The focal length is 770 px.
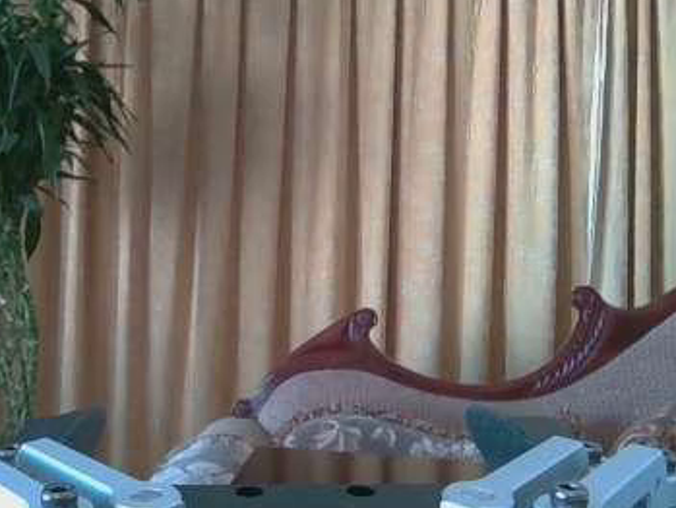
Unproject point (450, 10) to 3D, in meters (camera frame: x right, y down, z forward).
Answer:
(0.367, -0.808, 2.577)

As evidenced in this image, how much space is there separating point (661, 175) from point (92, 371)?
6.567ft

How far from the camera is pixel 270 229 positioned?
260.6 centimetres

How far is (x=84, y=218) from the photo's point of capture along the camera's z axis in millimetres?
2616

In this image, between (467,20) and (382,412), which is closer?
(382,412)

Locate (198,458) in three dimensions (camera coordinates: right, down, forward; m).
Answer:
(-0.297, 0.433, 1.597)

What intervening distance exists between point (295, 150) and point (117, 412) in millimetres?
1064

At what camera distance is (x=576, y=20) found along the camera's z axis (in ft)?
8.359

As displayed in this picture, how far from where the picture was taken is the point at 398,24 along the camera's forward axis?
2584mm

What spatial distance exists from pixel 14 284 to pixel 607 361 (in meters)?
1.559

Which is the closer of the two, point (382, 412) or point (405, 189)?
point (382, 412)

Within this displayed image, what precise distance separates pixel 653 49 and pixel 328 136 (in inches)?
42.37

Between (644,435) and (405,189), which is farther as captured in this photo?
(405,189)

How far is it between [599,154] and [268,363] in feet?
4.180

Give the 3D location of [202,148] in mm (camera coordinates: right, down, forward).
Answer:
(-473, -366, 2610)

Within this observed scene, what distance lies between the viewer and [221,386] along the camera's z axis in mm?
2620

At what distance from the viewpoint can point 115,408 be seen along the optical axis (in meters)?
2.484

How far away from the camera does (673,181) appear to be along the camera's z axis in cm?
256.2

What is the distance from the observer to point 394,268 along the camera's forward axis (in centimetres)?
258.6

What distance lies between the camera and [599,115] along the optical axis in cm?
253.9

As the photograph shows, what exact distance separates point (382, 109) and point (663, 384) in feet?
3.946
